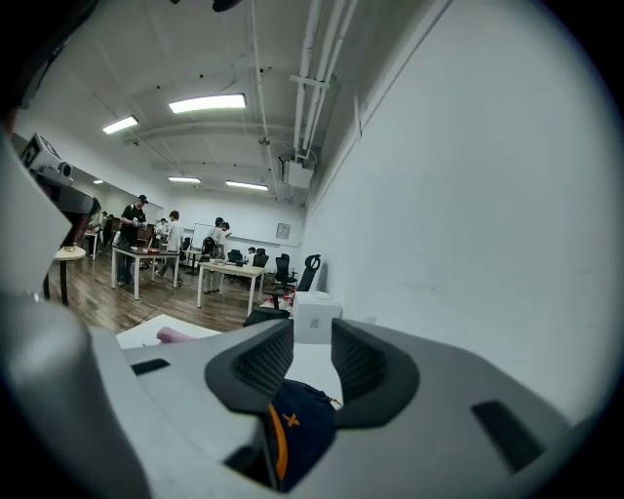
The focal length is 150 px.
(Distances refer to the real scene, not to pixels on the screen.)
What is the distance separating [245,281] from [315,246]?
132.92 inches

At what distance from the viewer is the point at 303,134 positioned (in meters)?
1.888

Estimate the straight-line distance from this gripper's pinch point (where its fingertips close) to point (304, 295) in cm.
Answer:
94.3

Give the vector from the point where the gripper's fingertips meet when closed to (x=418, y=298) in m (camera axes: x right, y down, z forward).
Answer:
(0.332, 0.102, 0.261)

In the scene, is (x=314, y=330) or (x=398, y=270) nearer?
(x=398, y=270)

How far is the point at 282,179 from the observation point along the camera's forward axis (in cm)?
343.9

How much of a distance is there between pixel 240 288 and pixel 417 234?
4208 millimetres

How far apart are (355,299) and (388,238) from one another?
0.388 m

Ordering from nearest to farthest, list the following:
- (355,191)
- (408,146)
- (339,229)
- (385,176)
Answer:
1. (408,146)
2. (385,176)
3. (355,191)
4. (339,229)

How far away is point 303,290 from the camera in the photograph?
4.209ft

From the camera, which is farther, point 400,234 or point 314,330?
point 314,330

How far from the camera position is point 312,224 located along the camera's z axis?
3057mm

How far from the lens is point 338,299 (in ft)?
3.289

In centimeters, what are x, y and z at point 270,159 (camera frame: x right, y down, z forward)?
(-80.6, -178.9, 267.8)

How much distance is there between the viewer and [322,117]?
6.578 ft

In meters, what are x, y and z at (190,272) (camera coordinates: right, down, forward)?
(-4.121, 0.874, 4.208)

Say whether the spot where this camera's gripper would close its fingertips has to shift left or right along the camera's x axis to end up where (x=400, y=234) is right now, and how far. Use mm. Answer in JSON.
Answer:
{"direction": "right", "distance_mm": 346}

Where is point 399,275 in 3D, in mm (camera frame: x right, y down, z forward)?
(320, 102, 476)

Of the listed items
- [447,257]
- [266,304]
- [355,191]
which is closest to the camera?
[447,257]

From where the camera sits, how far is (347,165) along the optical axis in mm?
1253

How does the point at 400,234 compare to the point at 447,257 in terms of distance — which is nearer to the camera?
the point at 447,257

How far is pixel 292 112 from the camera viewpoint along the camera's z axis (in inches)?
82.08

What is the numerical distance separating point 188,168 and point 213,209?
1.659 meters

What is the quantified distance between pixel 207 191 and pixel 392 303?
610.3 cm

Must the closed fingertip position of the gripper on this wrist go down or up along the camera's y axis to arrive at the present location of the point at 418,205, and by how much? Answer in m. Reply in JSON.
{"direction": "up", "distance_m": 0.194}

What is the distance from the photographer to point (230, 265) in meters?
2.626

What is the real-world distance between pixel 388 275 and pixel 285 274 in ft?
13.585
